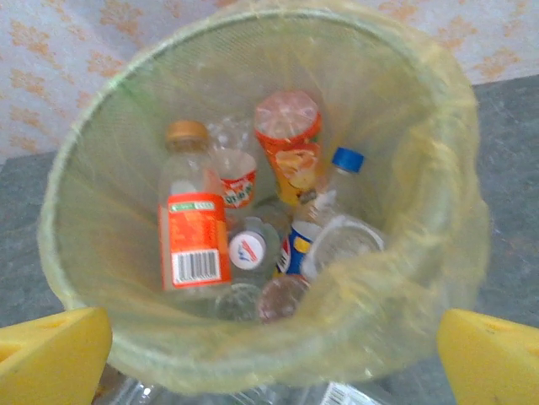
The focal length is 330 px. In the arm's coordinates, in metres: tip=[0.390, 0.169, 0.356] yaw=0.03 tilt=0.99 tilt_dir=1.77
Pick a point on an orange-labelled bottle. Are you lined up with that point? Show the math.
Orange-labelled bottle: pixel (194, 232)
Spot straight below the gripper: (307, 344)
Error right in the image ≈ -0.098 m
Error up in the image ≈ 0.094 m
Image right, in the arm's axes = (cos(yaw), sin(yaw)) = (cos(0.03), sin(0.03)) = (1.000, 0.030)
Image up, in the arm's axes = (-sin(yaw), cos(yaw)) = (-0.030, 1.000)
Move = error right × image right + error up × image up = -0.098 × (1.000, 0.030) + 0.094 × (-0.030, 1.000) = (-0.101, 0.091) m
New position = tip + move = (0.390, 0.169) + (-0.101, 0.091) = (0.289, 0.260) m
Distance to move = √((-0.101)² + 0.091²) = 0.136 m
Lined up (within 0.02 m)? 0.136 ≥ 0.02, so no
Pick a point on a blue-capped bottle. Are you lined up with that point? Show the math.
Blue-capped bottle: pixel (328, 207)
Spot straight below the gripper: (307, 344)
Error right in the image ≈ 0.003 m
Error up in the image ≈ 0.146 m
Image right, in the arm's axes = (cos(yaw), sin(yaw)) = (cos(0.03), sin(0.03)) = (1.000, 0.030)
Image up, in the arm's axes = (-sin(yaw), cos(yaw)) = (-0.030, 1.000)
Move = error right × image right + error up × image up = 0.003 × (1.000, 0.030) + 0.146 × (-0.030, 1.000) = (-0.001, 0.146) m
New position = tip + move = (0.390, 0.169) + (-0.001, 0.146) = (0.389, 0.315) m
Distance to move = √((-0.001)² + 0.146²) = 0.146 m
Lined up (within 0.02 m)? 0.146 ≥ 0.02, so no
